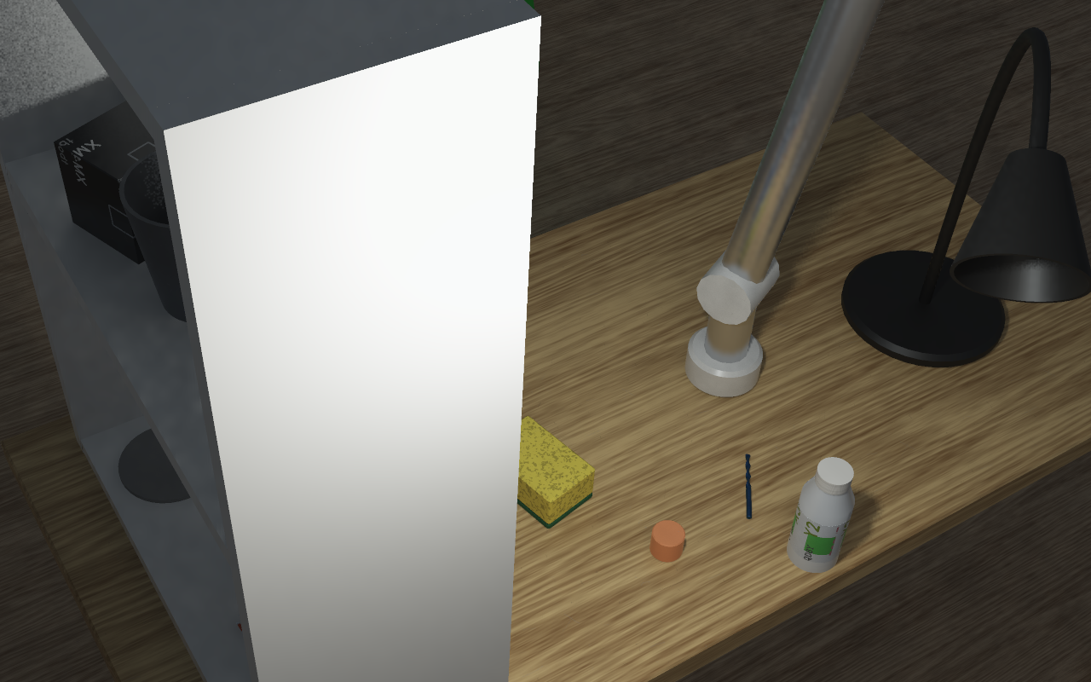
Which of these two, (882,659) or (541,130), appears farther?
(541,130)

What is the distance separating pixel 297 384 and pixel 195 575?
19.99 inches

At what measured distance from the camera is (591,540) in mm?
1273

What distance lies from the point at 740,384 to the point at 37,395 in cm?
150.5

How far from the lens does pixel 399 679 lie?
1008 millimetres

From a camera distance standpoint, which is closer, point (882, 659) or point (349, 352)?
point (349, 352)

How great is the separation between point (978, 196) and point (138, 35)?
8.352 feet

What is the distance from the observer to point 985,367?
1449 mm

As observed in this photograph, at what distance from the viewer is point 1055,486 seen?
2426 millimetres

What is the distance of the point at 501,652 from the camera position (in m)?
1.063

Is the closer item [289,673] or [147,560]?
[289,673]

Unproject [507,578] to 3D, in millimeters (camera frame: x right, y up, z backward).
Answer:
(-26, -163, -1001)

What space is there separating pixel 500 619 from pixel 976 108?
8.100 ft

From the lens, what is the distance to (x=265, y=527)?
32.28 inches

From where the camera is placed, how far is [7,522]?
89.66 inches

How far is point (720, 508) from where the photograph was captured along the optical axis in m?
1.306

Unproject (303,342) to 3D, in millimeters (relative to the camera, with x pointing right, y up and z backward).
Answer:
(-123, -1, -742)
